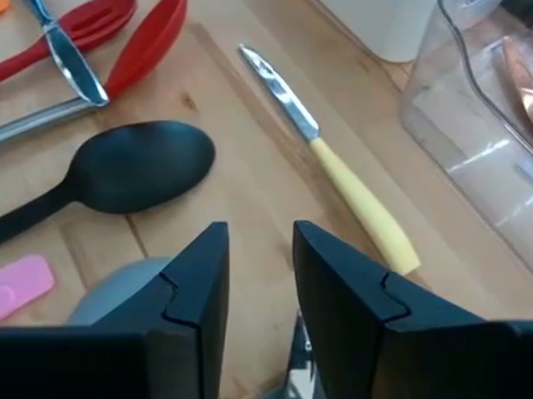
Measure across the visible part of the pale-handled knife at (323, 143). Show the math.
Real size ≈ 19.7 cm
Edges: (262, 56), (412, 271)
Apparent size = √((412 - 262)² + (271 - 56)²) = 262 px
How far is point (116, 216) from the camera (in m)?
0.288
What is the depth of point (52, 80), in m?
0.339
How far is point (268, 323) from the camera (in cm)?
25.4
